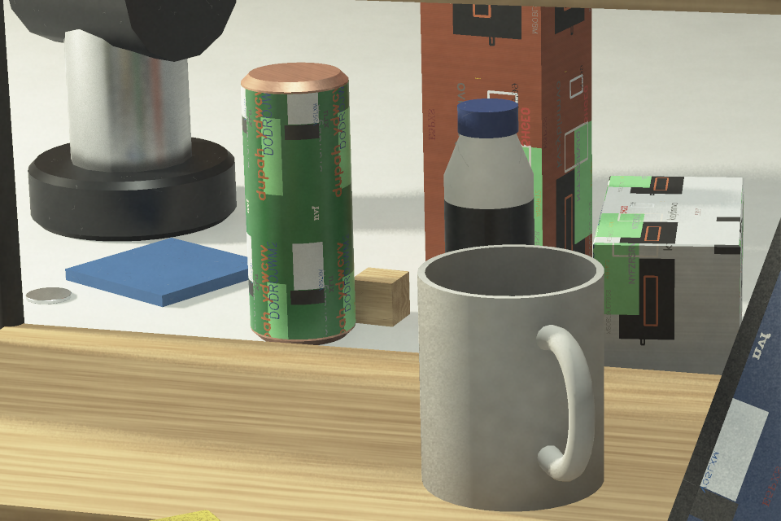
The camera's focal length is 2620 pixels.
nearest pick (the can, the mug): The mug
